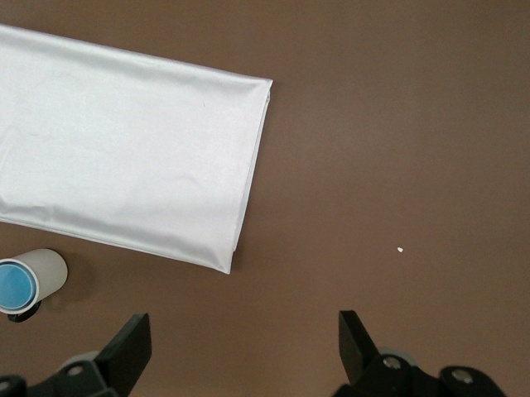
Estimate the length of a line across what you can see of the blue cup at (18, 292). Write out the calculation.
Real size ≈ 7.6 cm
Opposite edges: (18, 264), (18, 309)
Size in pixels = 309 - 264 = 45 px
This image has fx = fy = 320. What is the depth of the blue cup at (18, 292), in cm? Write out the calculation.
Distance from the camera = focal length · real size / size in pixels = 320 · 7.6 / 45 = 54.0 cm
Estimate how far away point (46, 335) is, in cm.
61.9
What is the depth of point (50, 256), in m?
0.578
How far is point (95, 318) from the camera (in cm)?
61.2
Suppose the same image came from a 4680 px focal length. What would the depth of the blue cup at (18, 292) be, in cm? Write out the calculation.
Distance from the camera = focal length · real size / size in pixels = 4680 · 7.6 / 45 = 790.4 cm
